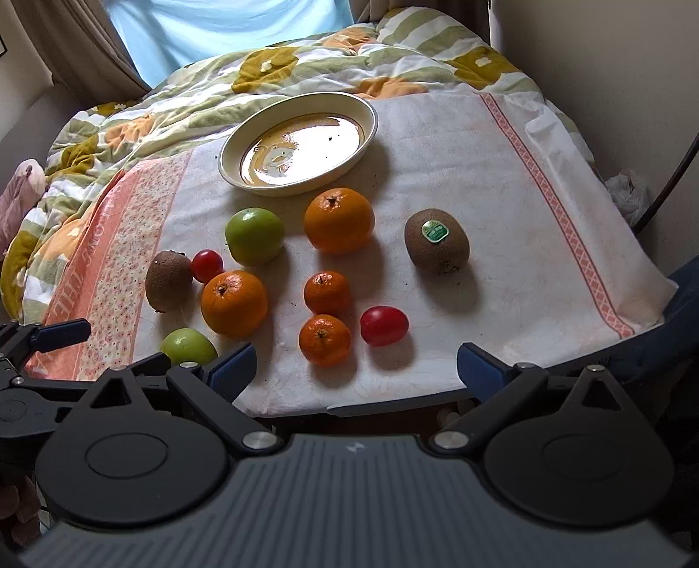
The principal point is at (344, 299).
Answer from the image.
(1) Write the position of the sticker relative to the camera as x, y, z, in mm, using the axes x right, y up, z backward.
Solution: (65, 29, -251)
